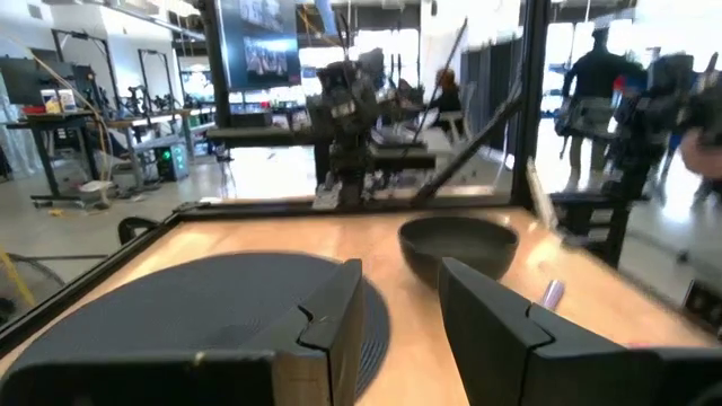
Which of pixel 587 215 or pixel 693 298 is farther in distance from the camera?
pixel 587 215

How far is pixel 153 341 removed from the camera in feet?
1.233

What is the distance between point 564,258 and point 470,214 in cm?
22.7

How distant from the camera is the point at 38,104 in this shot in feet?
11.417

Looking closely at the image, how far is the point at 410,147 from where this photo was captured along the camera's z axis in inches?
42.97

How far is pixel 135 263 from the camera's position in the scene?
0.563 m

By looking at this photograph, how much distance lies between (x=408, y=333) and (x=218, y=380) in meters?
0.369

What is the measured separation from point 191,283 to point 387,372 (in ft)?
1.001

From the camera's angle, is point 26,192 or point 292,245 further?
point 26,192

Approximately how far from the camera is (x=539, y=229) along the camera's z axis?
644 mm

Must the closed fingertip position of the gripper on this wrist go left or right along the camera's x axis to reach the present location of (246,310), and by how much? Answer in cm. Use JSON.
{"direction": "left", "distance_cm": 14.7}

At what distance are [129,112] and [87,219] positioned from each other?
5.533 feet

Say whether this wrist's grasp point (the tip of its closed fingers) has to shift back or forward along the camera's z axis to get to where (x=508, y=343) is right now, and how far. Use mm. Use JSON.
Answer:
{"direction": "back", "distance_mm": 44}

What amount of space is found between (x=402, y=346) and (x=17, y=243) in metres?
3.819

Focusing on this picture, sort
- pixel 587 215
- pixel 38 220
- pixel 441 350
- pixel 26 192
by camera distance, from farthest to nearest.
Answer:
pixel 26 192
pixel 38 220
pixel 587 215
pixel 441 350

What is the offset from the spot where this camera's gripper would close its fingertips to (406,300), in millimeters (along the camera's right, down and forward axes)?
(41, 94, 332)

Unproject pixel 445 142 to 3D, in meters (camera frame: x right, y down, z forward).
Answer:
(0.260, -0.206, 1.172)

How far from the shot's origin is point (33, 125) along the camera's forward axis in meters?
3.453

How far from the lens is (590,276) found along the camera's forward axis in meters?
0.481

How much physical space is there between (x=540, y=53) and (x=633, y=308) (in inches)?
18.70

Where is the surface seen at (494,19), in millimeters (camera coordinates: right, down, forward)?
(1565, -2243, 4343)

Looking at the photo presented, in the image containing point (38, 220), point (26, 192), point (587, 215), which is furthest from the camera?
point (26, 192)

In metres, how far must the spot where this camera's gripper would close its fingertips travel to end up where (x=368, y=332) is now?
0.296

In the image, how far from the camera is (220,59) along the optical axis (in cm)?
105.7

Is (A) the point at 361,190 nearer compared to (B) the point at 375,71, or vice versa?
(B) the point at 375,71

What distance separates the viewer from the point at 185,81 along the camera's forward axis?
513.9 centimetres

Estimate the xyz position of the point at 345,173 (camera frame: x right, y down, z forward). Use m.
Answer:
(-0.038, -0.070, 0.760)
